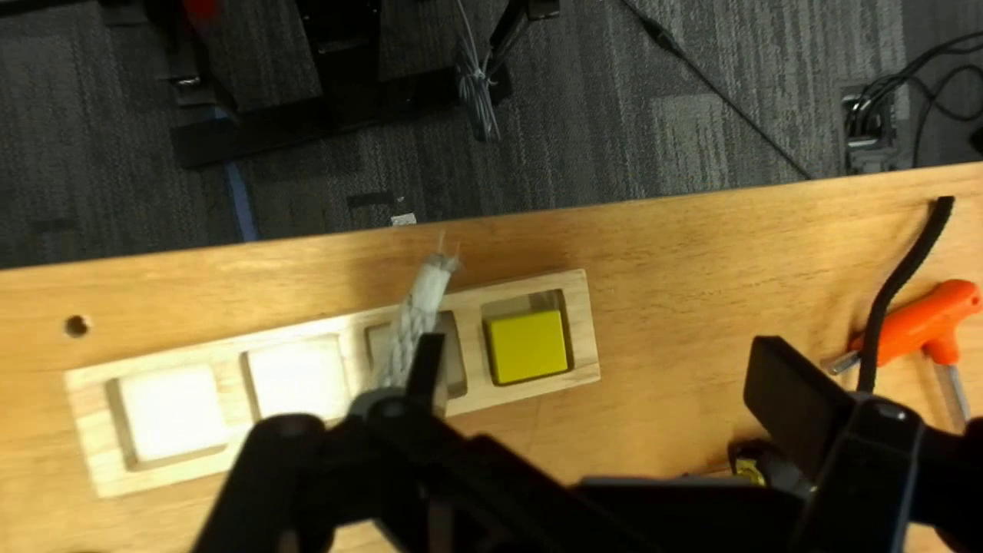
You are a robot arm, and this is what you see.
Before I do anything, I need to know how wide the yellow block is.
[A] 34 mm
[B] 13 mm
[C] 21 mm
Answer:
[A] 34 mm
